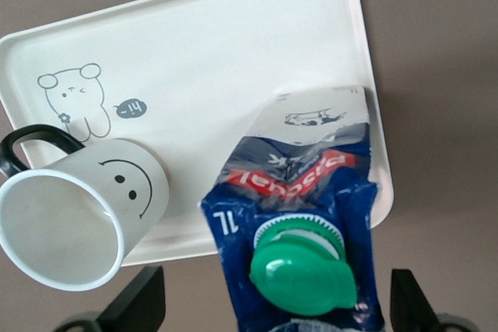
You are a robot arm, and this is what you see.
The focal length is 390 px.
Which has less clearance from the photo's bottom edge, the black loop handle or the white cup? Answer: the white cup
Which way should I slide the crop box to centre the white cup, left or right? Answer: left
